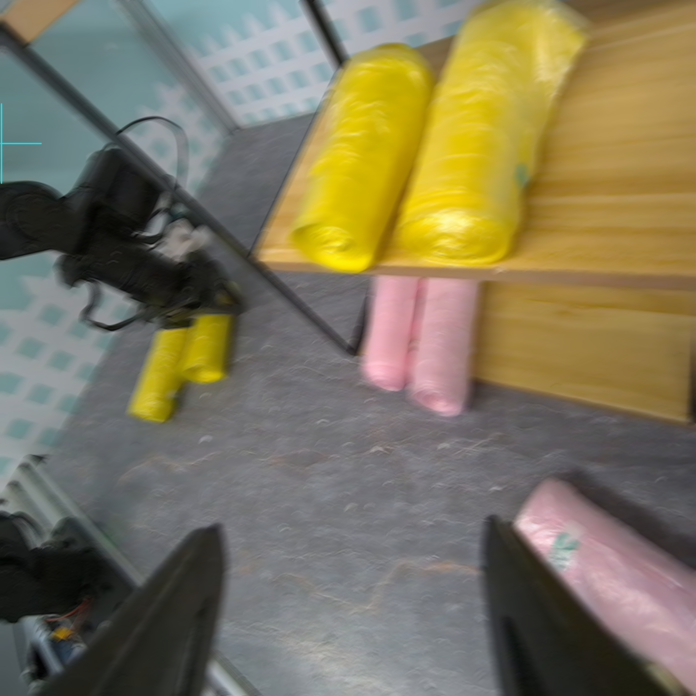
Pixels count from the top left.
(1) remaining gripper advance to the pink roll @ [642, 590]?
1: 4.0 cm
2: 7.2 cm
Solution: 2: 7.2 cm
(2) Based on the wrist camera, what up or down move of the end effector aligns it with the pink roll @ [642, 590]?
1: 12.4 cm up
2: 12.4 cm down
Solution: 2: 12.4 cm down
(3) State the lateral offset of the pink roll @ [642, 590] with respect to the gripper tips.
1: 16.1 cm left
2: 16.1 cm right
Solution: 2: 16.1 cm right
